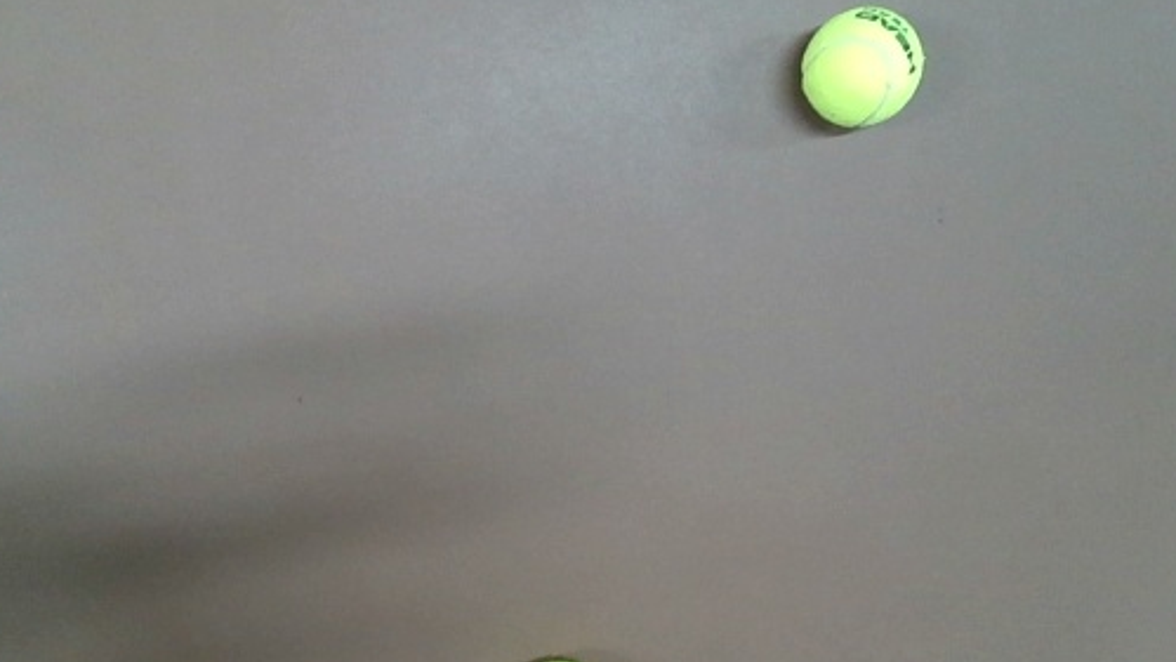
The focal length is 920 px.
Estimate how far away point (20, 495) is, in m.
0.609
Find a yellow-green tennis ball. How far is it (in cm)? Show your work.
Position in the image: (861, 62)
Edges: (802, 65), (922, 65)
Size in pixels = 922 − 802 = 120 px
Actual size ≈ 6.6 cm
Depth = focal length × actual size / size in pixels = 920 × 6.6 / 120 = 50.6 cm
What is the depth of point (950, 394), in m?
0.610
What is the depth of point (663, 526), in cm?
62.6
